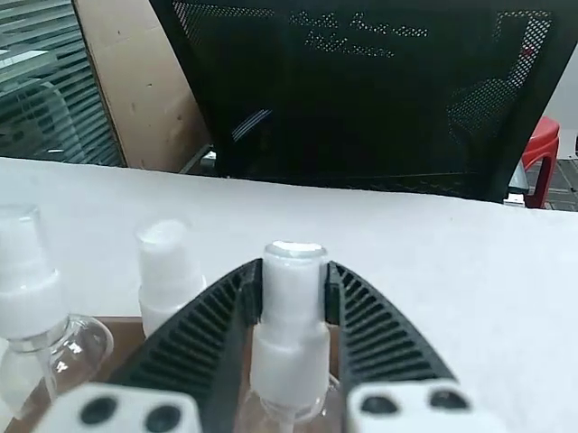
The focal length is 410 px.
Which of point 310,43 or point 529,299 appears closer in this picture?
point 529,299

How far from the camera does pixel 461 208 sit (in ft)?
1.263

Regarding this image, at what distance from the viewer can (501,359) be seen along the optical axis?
259mm

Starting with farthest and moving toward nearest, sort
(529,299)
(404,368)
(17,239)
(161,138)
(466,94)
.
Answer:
(161,138) > (466,94) > (529,299) > (17,239) > (404,368)

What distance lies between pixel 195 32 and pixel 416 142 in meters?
0.295

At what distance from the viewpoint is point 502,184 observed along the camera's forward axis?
539 mm

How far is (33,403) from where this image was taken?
152mm

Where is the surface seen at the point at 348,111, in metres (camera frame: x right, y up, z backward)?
(0.061, 0.127, -0.488)

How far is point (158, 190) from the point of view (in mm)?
410

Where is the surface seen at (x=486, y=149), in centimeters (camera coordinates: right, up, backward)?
(23.4, 8.4, -50.8)

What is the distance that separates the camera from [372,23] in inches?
15.00

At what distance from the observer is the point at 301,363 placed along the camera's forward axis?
0.131 metres

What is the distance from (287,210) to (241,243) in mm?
61

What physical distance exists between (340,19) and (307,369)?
13.91 inches

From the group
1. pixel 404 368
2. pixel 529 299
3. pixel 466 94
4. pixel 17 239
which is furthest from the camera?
pixel 466 94

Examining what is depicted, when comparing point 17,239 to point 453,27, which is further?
point 453,27

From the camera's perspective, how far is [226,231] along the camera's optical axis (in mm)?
359

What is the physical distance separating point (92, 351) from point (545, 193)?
54.18 inches

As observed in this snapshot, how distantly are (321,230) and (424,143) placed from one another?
0.228 m

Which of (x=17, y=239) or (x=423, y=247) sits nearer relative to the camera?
(x=17, y=239)

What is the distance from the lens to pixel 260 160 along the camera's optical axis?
60.2cm

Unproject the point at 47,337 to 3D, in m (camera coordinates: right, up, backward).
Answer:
(-0.087, -0.042, -0.142)

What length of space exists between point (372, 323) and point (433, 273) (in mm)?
234
